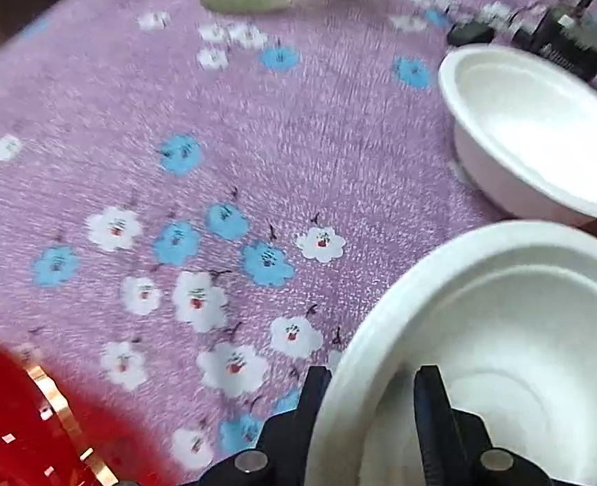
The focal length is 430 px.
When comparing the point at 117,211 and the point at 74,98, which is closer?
the point at 117,211

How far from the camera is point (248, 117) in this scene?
22.0 cm

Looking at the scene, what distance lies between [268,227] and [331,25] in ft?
0.545

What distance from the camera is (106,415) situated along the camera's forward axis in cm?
14.8

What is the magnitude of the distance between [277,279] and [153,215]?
66 millimetres

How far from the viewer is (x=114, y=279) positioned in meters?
0.174

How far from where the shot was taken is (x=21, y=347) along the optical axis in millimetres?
155

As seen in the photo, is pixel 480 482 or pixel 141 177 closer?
pixel 480 482

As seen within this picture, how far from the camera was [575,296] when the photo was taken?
119 mm

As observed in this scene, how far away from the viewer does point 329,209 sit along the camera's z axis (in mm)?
200

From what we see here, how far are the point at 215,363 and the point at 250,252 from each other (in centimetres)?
5.1

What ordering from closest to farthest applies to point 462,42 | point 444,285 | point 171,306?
point 444,285
point 171,306
point 462,42

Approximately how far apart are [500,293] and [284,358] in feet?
0.285

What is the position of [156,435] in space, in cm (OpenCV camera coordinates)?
(-5.8, 7.3, 14.7)

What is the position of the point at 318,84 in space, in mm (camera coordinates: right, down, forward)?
(10, -93, 239)

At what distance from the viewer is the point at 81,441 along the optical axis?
10.5 cm

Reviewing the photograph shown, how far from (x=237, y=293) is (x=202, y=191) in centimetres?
5.3

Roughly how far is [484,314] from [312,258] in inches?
3.26

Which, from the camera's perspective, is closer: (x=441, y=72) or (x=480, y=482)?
(x=480, y=482)

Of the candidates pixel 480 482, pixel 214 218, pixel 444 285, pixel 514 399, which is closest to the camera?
pixel 480 482

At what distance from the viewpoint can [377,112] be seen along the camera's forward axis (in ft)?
0.762

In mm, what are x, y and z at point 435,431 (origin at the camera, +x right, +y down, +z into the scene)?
(30, 42, 85)

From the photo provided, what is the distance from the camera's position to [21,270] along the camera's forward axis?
6.73 inches
